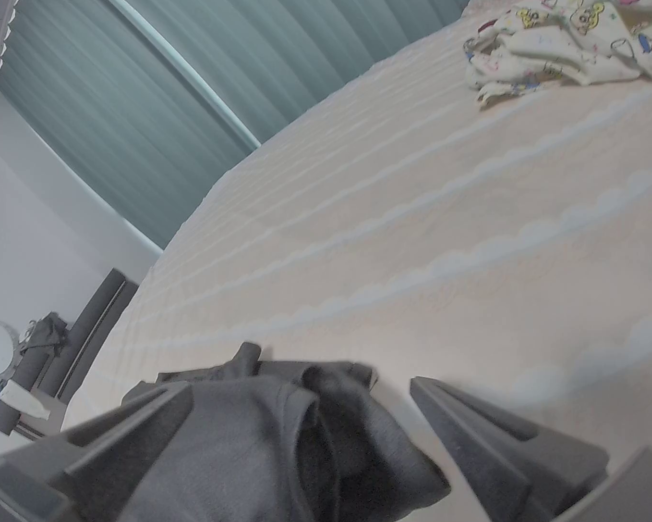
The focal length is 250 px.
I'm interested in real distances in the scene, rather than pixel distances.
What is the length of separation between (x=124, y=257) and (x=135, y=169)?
2.712 ft

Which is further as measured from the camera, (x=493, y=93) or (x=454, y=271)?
(x=493, y=93)

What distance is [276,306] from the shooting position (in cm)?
22.5

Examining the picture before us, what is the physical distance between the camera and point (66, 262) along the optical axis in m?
1.395

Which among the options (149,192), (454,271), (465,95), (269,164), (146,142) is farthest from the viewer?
(149,192)

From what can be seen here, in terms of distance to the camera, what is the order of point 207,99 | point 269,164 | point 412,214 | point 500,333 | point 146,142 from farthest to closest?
point 146,142 > point 207,99 > point 269,164 > point 412,214 > point 500,333

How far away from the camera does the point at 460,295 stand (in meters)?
0.133

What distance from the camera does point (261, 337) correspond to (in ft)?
0.681

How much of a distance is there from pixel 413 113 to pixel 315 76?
117.0 centimetres

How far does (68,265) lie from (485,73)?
261.6 cm

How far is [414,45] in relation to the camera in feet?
2.386

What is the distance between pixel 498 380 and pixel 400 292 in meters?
0.078

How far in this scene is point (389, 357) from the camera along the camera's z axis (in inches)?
5.29

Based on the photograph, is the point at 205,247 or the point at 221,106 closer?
the point at 205,247

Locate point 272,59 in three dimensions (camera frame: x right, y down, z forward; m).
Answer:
(-0.259, -1.098, 1.104)

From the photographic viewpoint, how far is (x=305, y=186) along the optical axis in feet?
1.249

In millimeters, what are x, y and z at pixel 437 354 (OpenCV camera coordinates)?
(58, 48, 120)

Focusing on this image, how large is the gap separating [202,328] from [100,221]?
2388 mm

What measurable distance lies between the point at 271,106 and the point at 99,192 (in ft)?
5.984

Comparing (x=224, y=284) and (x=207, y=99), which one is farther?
(x=207, y=99)

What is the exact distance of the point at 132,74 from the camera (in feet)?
3.504

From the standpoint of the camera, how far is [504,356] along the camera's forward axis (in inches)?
3.92

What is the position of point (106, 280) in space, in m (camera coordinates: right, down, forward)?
(-1.854, 0.171, 1.624)
